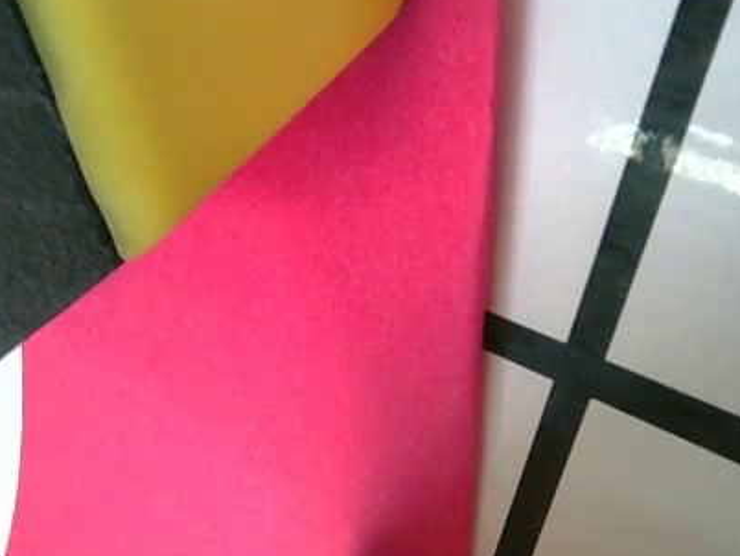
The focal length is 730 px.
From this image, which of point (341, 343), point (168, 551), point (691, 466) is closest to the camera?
point (691, 466)

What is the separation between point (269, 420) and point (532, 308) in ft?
0.136

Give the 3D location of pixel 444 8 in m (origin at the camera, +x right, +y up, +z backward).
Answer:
(0.007, 0.026, -0.073)

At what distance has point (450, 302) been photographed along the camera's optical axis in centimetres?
7.7

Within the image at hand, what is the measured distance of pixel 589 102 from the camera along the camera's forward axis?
0.220ft

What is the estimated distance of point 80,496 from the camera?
0.130 metres

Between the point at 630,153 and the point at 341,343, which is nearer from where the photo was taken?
the point at 630,153

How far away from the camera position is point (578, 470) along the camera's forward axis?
71 millimetres

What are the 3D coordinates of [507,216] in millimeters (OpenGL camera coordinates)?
(13, 6, -73)

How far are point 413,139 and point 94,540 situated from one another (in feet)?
0.325

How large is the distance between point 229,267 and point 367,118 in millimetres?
30

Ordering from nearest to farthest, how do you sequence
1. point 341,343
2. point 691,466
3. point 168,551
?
point 691,466, point 341,343, point 168,551

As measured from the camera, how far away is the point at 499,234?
74 millimetres

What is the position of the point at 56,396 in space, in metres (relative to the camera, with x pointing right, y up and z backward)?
(-0.058, -0.022, -0.130)

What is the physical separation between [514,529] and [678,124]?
0.141 ft

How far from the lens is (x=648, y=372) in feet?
0.217

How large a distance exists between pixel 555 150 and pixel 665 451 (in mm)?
29

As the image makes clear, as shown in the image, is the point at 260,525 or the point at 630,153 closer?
the point at 630,153

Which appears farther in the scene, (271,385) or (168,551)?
(168,551)

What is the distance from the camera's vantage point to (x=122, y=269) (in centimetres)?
11.2

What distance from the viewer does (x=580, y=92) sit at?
0.067 metres

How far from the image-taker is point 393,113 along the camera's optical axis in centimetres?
7.8

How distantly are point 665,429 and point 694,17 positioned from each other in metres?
0.035
